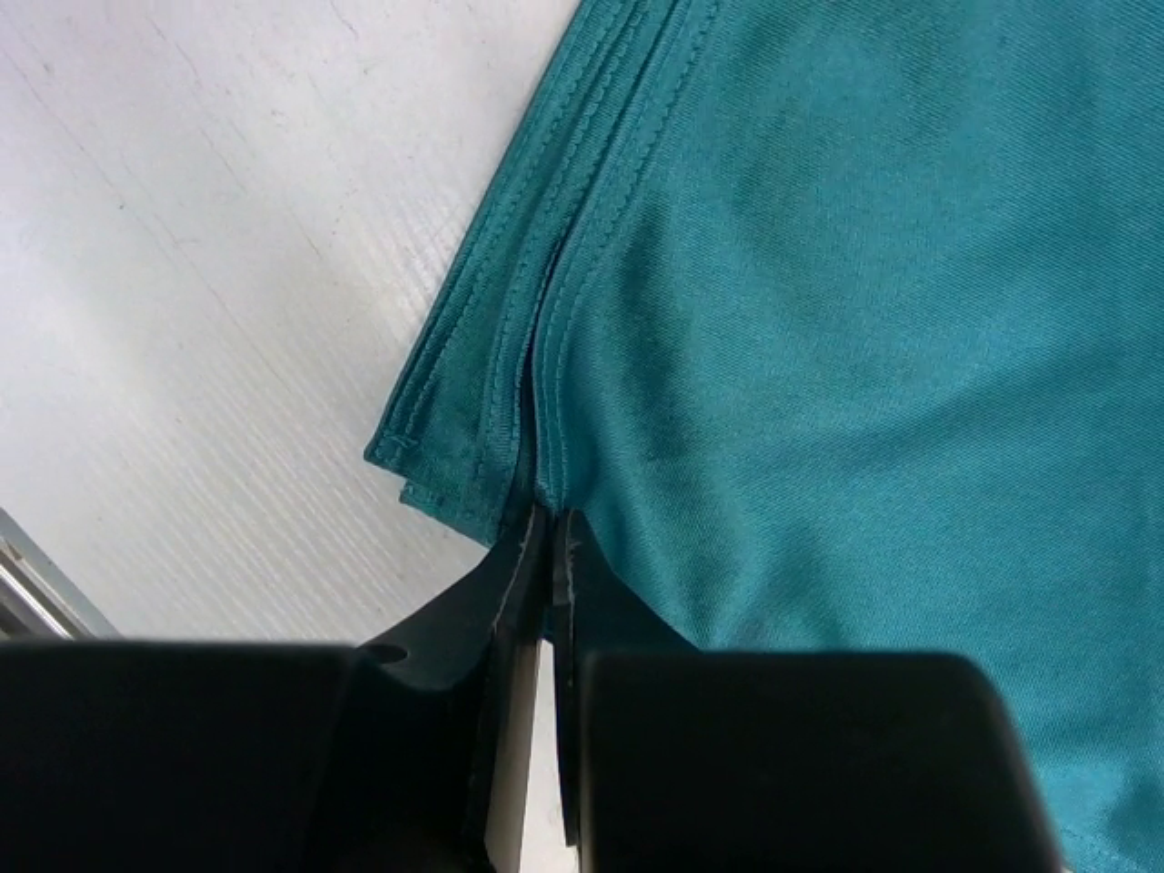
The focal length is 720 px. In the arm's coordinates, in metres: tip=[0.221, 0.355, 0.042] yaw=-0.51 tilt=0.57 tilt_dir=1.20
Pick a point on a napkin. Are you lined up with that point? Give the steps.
Napkin: at (855, 310)
Spot straight below the gripper: (565, 486)
Gap right in the picture ≈ 0.063 m
Gap up in the picture ≈ 0.042 m
Picture right, in the arm's axes = (cos(yaw), sin(yaw)) = (cos(-0.51), sin(-0.51)) = (0.873, -0.488)
Picture up, in the arm's axes = (-sin(yaw), cos(yaw)) = (0.488, 0.873)
Move = gap right · picture right + gap up · picture up = 0.063 · (0.873, -0.488) + 0.042 · (0.488, 0.873) = (0.075, 0.006) m
Goal = tip + move = (0.221, 0.355) + (0.075, 0.006) = (0.296, 0.361) m
Length of the move = √(0.075² + 0.006²) = 0.075 m
Lined up (within 0.02 m)? 0.075 ≥ 0.02, so no
